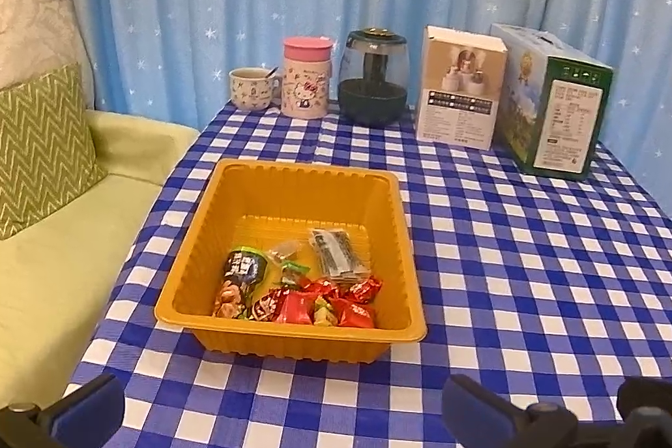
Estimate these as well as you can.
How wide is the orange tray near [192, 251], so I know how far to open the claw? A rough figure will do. 22 cm
